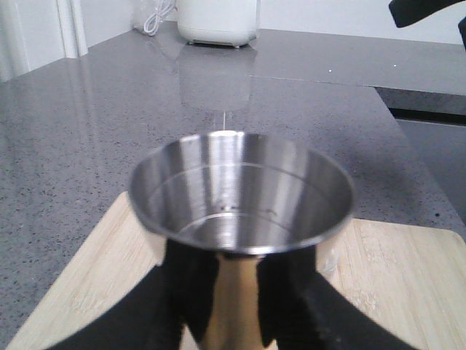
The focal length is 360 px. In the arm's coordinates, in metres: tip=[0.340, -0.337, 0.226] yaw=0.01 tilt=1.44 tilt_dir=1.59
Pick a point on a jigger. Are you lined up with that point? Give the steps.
Jigger: pixel (251, 209)
Where the gripper would land if lowered straight down: (232, 262)
Offset right in the image ≈ 0.005 m
Offset up in the image ≈ -0.007 m (measured parallel to the ground, though from here the point appears above the landing spot)
Image right, in the arm's axes = (cos(yaw), sin(yaw)) = (cos(0.01), sin(0.01)) = (1.000, 0.010)
Image up, in the arm's axes = (-sin(yaw), cos(yaw)) = (-0.010, 1.000)
Move = offset right × image right + offset up × image up = 0.005 × (1.000, 0.010) + (-0.007) × (-0.010, 1.000) = (0.005, -0.007) m
Target = tip + move = (0.340, -0.337) + (0.005, -0.007) = (0.345, -0.344) m
Length of the move = √(0.005² + (-0.007)²) = 0.009 m
Lined up (within 0.02 m)? 0.009 < 0.02, so yes
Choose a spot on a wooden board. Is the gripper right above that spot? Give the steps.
Wooden board: pixel (402, 273)
Where the gripper would land if lowered straight down: (232, 262)
Offset right in the image ≈ 0.118 m
Offset up in the image ≈ 0.093 m (measured parallel to the ground, though from here the point appears below the landing spot)
Image right, in the arm's axes = (cos(yaw), sin(yaw)) = (cos(0.01), sin(0.01)) = (1.000, 0.010)
Image up, in the arm's axes = (-sin(yaw), cos(yaw)) = (-0.010, 1.000)
Move = offset right × image right + offset up × image up = 0.118 × (1.000, 0.010) + 0.093 × (-0.010, 1.000) = (0.117, 0.094) m
Target = tip + move = (0.340, -0.337) + (0.117, 0.094) = (0.457, -0.243) m
Length of the move = √(0.117² + 0.094²) = 0.150 m
Lined up (within 0.02 m)? 0.150 ≥ 0.02, so no
